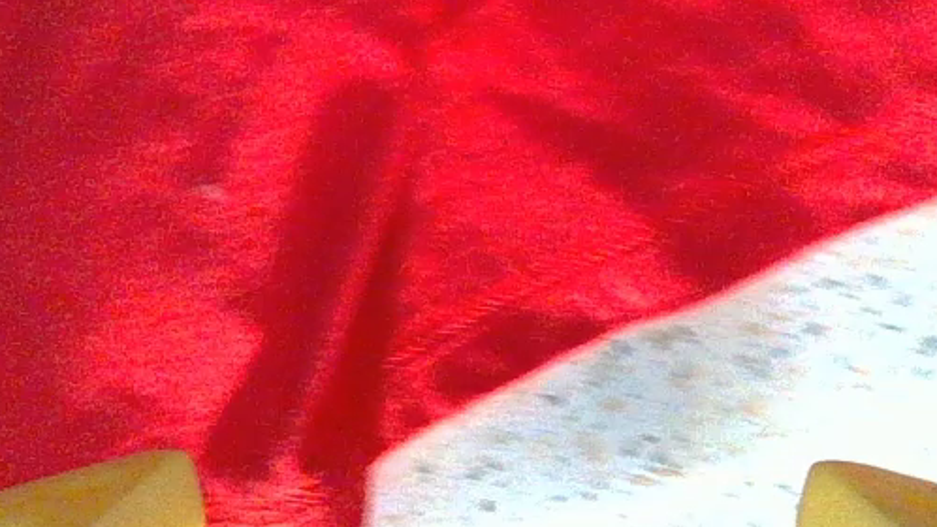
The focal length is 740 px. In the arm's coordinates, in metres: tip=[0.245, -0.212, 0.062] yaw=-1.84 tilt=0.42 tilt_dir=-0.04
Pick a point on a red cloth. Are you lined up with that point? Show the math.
Red cloth: at (450, 61)
Going straight down, the gripper lands at: (524, 389)
Offset right in the image ≈ -0.013 m
Offset up in the image ≈ 0.063 m
Image right, in the arm's axes = (cos(yaw), sin(yaw)) = (cos(-1.84), sin(-1.84)) = (-0.266, -0.964)
Image up, in the arm's axes = (-sin(yaw), cos(yaw)) = (0.964, -0.266)
Move = offset right × image right + offset up × image up = -0.013 × (-0.266, -0.964) + 0.063 × (0.964, -0.266) = (0.064, -0.004) m
New position = tip + move = (0.245, -0.212) + (0.064, -0.004) = (0.309, -0.216) m
Distance to move = √(0.064² + (-0.004)²) = 0.064 m
Lined up (within 0.02 m)? 0.064 ≥ 0.02, so no
